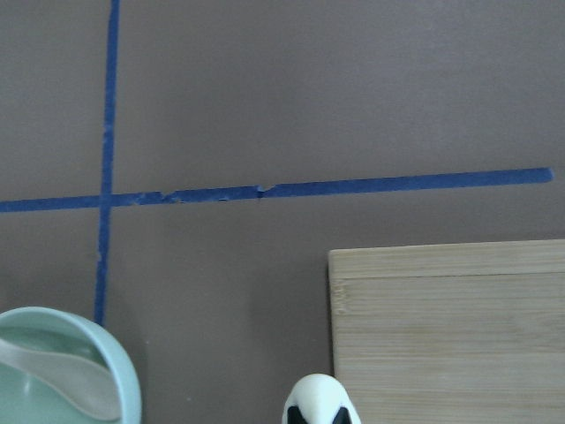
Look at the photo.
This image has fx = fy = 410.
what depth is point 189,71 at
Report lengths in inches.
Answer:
13.2in.
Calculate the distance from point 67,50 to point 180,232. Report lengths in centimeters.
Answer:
20.1cm.
